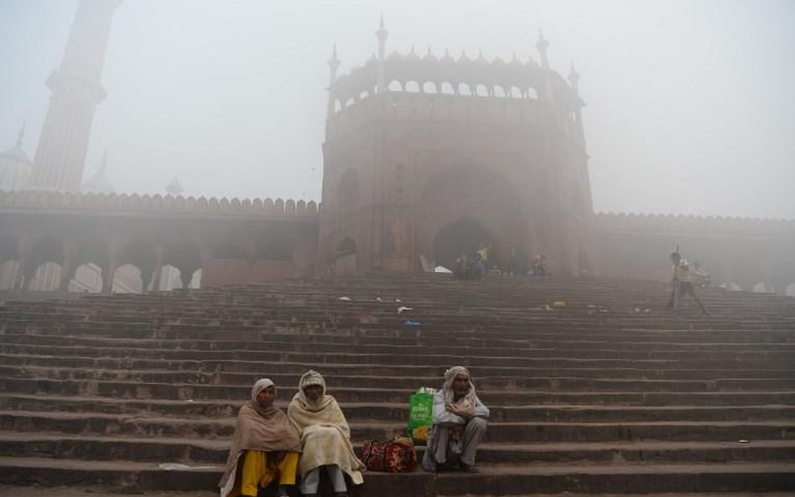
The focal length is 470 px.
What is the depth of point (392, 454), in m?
3.300
